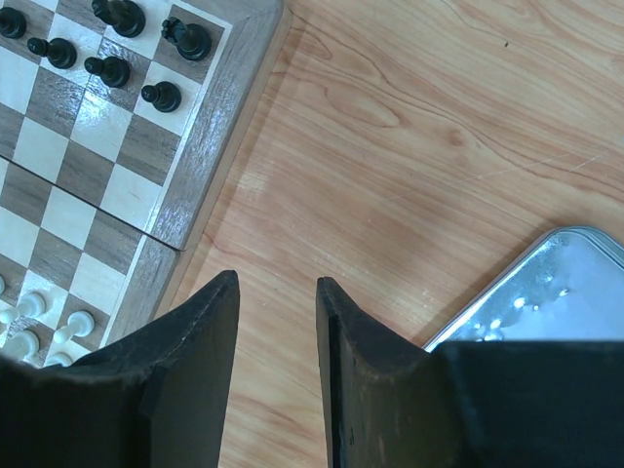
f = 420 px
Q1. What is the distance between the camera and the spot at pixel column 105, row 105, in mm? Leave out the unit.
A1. 222

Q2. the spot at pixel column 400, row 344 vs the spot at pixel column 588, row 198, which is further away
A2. spot at pixel column 588, row 198

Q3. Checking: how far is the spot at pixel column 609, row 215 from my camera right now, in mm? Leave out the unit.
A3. 225

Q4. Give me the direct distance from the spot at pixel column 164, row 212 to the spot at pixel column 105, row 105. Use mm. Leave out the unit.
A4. 66

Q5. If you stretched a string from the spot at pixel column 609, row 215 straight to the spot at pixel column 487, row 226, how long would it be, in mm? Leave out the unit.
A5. 60

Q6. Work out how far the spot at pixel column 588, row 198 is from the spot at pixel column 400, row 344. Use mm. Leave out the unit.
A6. 195

